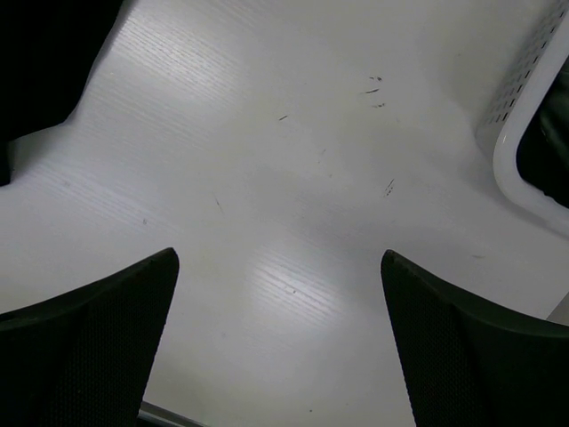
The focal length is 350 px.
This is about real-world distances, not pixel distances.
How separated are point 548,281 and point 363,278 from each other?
0.649ft

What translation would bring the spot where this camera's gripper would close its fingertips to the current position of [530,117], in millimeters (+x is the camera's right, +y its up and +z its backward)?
(151, 76, -62)

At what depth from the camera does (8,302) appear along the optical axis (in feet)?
1.129

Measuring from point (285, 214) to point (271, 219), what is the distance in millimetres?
14

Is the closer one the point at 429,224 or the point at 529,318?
the point at 529,318

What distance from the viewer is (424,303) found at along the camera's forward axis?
3.91 inches

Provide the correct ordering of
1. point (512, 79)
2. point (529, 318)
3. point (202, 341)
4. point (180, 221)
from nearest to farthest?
point (529, 318)
point (512, 79)
point (180, 221)
point (202, 341)

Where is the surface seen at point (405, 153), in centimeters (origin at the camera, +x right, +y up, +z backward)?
(10.4, 5.3, -31.9)

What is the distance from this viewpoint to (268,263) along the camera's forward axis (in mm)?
344

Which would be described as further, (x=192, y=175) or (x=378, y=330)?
(x=378, y=330)

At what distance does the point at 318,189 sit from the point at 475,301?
0.240 m

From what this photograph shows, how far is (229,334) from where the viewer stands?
0.365 m

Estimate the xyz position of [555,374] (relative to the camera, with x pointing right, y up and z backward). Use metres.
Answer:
(0.040, -0.025, -0.052)

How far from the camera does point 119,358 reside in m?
0.099

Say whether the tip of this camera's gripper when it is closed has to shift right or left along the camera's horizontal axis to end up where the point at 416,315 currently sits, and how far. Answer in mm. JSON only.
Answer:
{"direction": "right", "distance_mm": 43}

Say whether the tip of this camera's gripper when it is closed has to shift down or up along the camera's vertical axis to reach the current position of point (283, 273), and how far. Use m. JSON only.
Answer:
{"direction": "down", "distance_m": 0.043}

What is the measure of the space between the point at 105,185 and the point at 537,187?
13.55 inches

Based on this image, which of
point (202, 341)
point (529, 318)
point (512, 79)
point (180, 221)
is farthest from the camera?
point (202, 341)

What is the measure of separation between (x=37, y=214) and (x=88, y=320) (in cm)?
30.3

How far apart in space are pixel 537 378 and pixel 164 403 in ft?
1.386

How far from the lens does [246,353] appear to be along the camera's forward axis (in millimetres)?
372

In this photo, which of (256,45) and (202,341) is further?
(202,341)

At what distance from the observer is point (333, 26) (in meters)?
0.287

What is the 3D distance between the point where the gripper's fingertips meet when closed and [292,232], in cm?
18.7

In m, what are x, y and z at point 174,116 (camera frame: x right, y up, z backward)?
(-0.102, 0.082, -0.302)

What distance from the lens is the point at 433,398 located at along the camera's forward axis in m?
0.093

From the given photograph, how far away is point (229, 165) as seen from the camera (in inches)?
12.45
